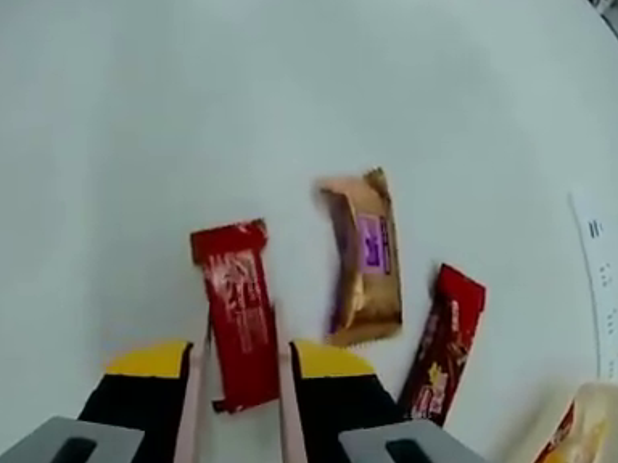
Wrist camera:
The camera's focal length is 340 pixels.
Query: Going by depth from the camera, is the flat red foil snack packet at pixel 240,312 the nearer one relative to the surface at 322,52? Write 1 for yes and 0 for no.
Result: 1
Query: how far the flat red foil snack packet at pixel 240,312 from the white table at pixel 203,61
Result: 15.5 cm
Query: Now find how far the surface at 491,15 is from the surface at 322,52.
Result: 24.0 cm
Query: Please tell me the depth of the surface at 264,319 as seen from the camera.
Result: 14.5 cm
